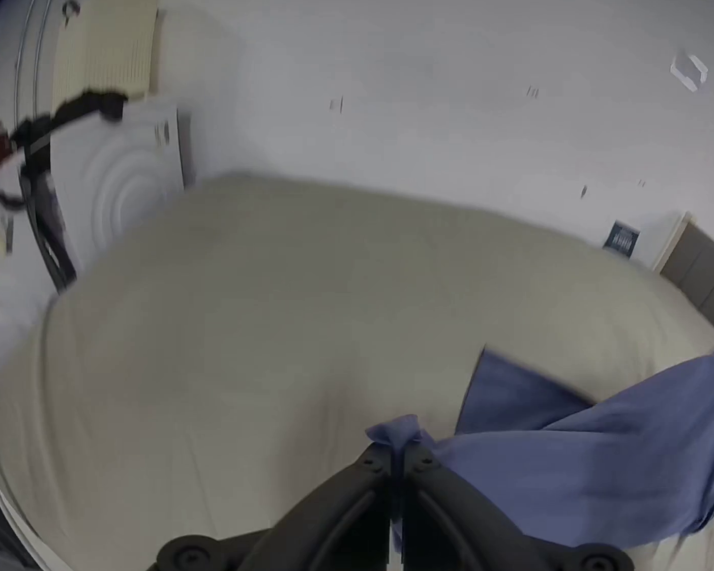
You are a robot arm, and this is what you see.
pixel (463, 384) z-depth - 0.346 m
direct distance pixel (444, 394)–pixel (463, 384) - 0.035 m
distance from pixel (525, 179) to pixel (452, 363) - 0.875 m
deeper of pixel (148, 360) and pixel (214, 273) - pixel (214, 273)
range to pixel (444, 394) - 0.332 m
pixel (452, 363) camera range - 0.372 m
z offset pixel (525, 179) from pixel (417, 217) - 0.133 m
